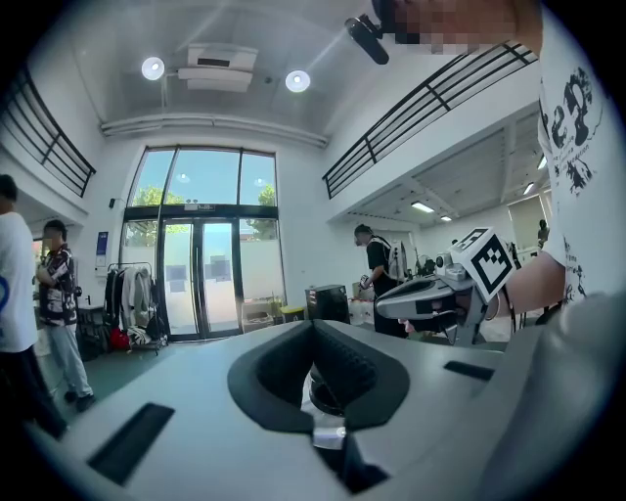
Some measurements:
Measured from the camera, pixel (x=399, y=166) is 2.84 metres away.
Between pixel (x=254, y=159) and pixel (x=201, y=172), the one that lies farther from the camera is pixel (x=254, y=159).
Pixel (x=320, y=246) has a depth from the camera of 5.05 metres.
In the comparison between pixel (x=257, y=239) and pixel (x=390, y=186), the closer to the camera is pixel (x=390, y=186).
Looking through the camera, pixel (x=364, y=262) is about 5.90 metres away.
